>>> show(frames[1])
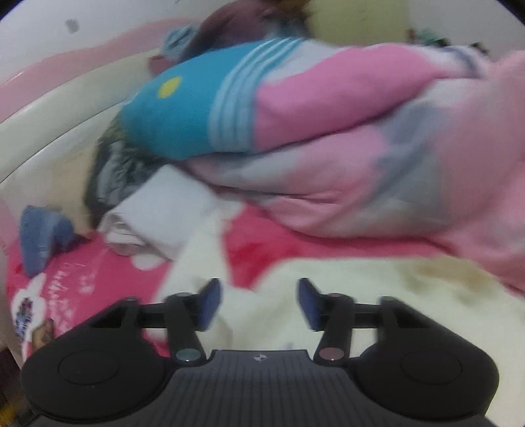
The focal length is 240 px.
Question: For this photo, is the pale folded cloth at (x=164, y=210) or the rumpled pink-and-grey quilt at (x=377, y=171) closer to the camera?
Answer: rumpled pink-and-grey quilt

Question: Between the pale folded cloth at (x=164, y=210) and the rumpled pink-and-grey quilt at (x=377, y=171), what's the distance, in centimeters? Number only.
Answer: 34.1

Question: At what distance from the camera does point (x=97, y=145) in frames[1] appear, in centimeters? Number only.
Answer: 51.4

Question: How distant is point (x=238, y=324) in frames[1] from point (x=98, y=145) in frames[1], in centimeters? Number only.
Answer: 56.8

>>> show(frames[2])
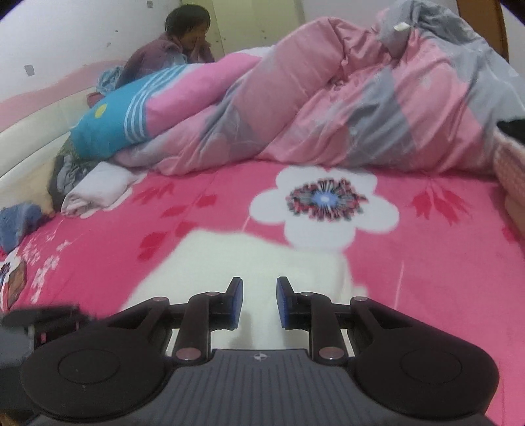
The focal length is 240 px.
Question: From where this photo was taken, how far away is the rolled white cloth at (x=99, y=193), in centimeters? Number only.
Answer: 53.9

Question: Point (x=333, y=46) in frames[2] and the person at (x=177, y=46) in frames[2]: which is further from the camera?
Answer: person at (x=177, y=46) in frames[2]

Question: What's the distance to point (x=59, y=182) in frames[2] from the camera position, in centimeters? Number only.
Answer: 61.1

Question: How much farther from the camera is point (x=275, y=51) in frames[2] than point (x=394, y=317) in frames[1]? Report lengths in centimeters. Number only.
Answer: 36.8

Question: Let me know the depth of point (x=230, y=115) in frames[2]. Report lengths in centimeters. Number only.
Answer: 48.5

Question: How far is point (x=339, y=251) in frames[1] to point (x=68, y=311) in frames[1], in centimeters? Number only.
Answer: 47.3

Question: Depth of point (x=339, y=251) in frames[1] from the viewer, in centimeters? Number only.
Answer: 33.8

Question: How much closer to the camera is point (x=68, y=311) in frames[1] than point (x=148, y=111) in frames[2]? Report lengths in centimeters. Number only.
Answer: 23.5

